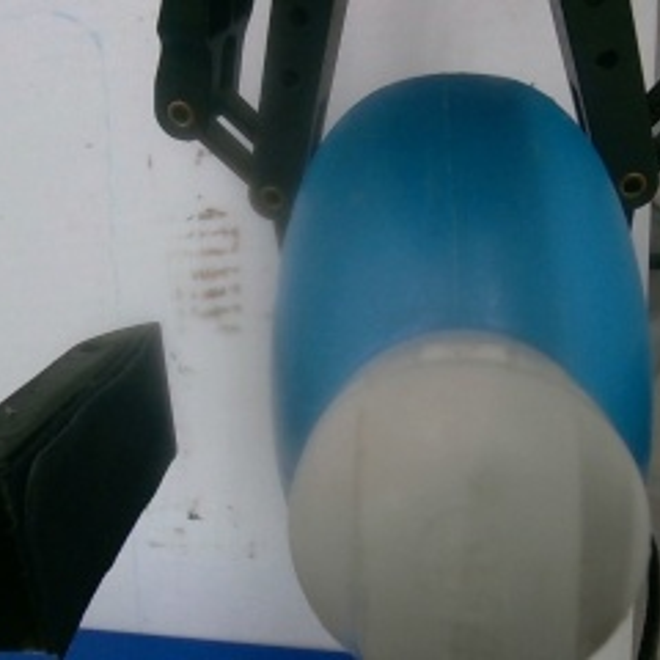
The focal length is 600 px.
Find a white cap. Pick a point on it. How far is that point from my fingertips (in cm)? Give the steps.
Where the fingertips would meet: pixel (425, 369), depth ≈ 11.4 cm
White cap: pixel (468, 510), depth ≈ 5.2 cm
Ahead = object depth - fingertip depth = 5.2 - 11.4 = -6.2 cm
Right of the fingertips ≈ -0.1 cm
Down from the fingertips ≈ 0.8 cm
Total distance = sqrt(ahead^2 + right^2 + down^2) = sqrt((-6.2)^2 + (-0.1)^2 + 0.8^2) = 6.3 cm
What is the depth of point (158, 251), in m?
0.347
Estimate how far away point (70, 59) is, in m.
0.342
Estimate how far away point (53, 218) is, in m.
0.353
